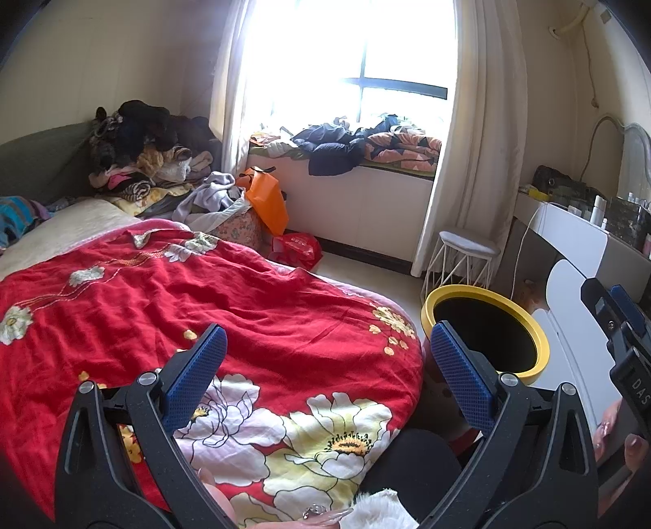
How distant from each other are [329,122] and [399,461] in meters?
1.964

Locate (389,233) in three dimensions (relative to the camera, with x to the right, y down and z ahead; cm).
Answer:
(41.3, -16.7, 159.0)

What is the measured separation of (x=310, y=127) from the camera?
1.669 meters

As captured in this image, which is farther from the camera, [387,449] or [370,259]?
[370,259]

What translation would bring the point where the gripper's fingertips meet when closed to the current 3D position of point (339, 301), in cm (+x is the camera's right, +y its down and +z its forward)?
(2.4, 3.5, 27.6)

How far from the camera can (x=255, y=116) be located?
1.767 m

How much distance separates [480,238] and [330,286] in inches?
42.15

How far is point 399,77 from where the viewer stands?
5.630 feet

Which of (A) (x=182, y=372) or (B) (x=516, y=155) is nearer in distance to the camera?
(A) (x=182, y=372)

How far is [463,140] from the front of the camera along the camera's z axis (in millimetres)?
1060

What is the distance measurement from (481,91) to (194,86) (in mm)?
2427

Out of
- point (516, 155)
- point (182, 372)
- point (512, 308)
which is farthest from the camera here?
point (516, 155)

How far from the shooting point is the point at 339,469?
0.162 meters

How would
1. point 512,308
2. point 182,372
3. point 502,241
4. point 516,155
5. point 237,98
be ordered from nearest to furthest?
1. point 182,372
2. point 512,308
3. point 516,155
4. point 502,241
5. point 237,98

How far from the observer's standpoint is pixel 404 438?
21.0cm

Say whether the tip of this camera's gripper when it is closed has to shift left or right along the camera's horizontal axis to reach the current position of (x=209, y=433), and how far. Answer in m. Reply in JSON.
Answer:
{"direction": "left", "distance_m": 0.110}

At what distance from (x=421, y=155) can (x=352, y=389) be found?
1.411m

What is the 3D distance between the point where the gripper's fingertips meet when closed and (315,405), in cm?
16.6

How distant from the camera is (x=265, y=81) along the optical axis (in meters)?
1.688

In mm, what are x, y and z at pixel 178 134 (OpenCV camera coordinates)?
(-1047, -885, 1404)

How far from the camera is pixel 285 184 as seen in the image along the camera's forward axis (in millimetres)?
1751

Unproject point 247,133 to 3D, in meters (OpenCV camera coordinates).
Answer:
(-0.608, -0.984, 1.730)

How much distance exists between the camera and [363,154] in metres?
1.431

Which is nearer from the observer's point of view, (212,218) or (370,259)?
(212,218)

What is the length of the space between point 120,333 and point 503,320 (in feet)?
2.278

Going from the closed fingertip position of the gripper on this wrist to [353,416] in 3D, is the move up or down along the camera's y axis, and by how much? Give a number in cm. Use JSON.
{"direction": "down", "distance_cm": 12.9}

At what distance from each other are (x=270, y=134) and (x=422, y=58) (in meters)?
1.526
